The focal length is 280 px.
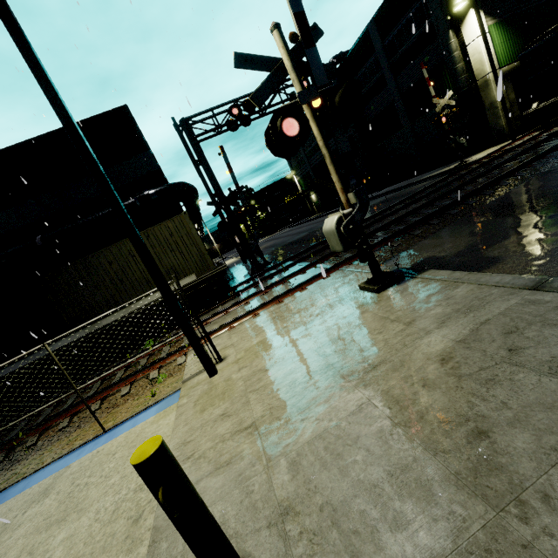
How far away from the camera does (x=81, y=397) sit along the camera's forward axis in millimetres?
5340

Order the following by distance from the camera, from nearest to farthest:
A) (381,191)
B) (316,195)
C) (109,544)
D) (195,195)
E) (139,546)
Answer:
(139,546), (109,544), (195,195), (381,191), (316,195)

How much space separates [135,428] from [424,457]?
4.96 meters

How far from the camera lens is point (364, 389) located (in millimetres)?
3193

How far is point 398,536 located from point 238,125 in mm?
17237

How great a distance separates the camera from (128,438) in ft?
16.1

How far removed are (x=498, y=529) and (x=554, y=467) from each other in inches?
21.9

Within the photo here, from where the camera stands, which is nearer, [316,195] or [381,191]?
[381,191]

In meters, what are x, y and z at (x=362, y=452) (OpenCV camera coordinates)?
(0.73, 1.53, 2.46)

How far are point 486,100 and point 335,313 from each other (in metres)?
25.0

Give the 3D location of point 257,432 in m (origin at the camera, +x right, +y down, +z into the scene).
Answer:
(-0.26, 1.83, 3.34)

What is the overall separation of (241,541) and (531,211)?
853 centimetres

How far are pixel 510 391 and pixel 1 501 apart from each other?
7.79m

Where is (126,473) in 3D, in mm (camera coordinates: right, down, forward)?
(-2146, 2749, 3936)

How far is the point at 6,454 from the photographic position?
6203 millimetres

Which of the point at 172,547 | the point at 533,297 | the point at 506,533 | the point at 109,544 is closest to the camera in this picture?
the point at 506,533

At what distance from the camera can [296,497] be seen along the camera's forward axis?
2354mm

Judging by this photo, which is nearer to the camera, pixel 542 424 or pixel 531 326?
pixel 542 424

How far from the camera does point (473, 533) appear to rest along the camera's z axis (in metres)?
1.64

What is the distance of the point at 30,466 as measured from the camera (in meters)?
5.78

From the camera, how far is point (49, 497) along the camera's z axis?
428 cm

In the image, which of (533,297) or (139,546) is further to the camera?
(533,297)

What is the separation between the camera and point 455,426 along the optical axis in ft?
7.52
